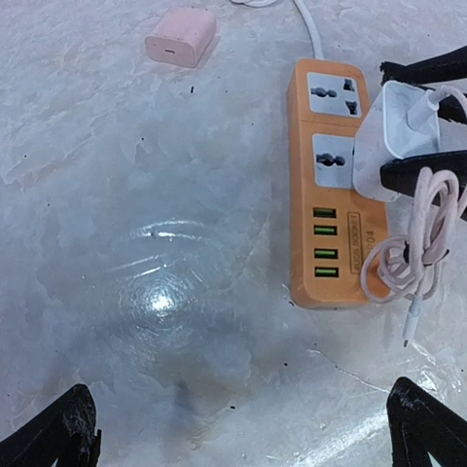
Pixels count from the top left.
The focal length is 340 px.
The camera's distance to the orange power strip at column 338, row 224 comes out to 17.4 centimeters.
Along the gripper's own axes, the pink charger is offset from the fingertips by 3.8 centimeters to the left, 12.1 centimeters up and 19.6 centimeters forward.
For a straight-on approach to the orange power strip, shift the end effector 5.2 centimeters to the right and 1.5 centimeters up.
